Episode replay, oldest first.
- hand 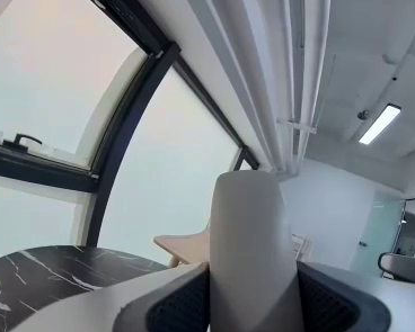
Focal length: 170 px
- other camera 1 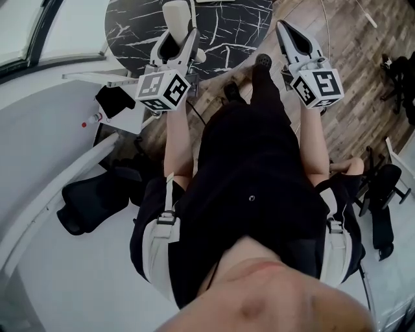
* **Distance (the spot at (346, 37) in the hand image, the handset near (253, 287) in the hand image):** 9.0 feet
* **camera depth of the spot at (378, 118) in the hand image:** 5.5 feet
